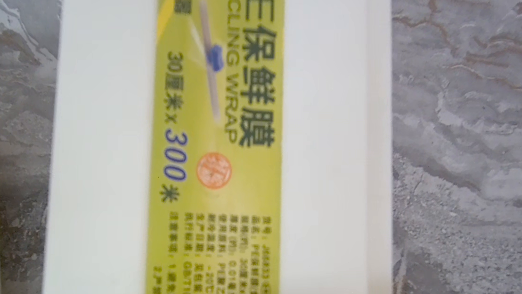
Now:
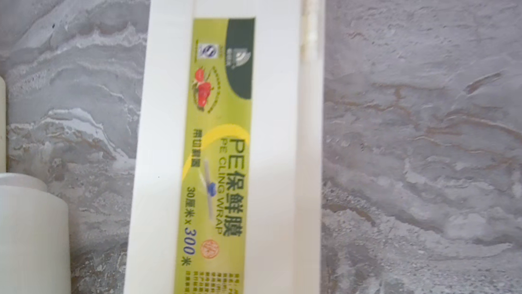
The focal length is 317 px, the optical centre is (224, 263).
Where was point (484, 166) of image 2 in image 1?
out of view
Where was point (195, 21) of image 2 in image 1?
out of view
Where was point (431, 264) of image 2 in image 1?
[464, 229]
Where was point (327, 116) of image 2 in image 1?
hidden
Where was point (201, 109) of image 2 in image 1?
out of view
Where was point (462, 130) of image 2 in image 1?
[509, 59]
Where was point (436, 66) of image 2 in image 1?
out of view
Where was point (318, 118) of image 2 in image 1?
out of view
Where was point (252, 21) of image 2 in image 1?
out of view
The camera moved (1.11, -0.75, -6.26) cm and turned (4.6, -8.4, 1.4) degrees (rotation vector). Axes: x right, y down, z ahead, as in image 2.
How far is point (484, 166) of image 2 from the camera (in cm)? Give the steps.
Match in image 1: out of view, so can't triangulate
Depth by eye ≈ 20.9 cm
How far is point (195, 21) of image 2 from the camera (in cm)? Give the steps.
Match in image 1: out of view, so can't triangulate
Depth by eye ≈ 15.4 cm
